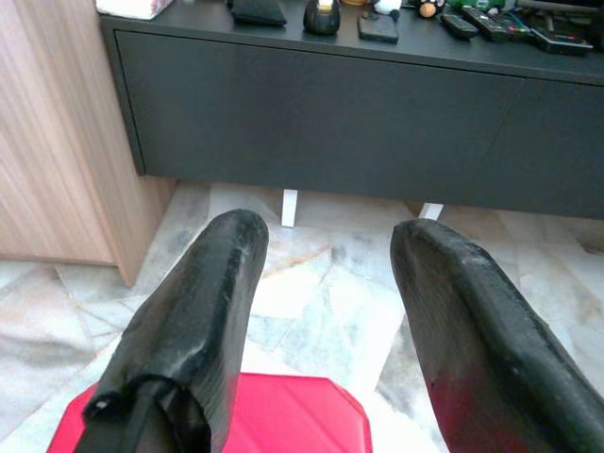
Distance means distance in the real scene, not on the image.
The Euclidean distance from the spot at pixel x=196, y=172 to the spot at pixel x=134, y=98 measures 21 cm.
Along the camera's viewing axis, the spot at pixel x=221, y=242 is 7 cm out.
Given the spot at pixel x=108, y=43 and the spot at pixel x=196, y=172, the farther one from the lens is the spot at pixel x=196, y=172.
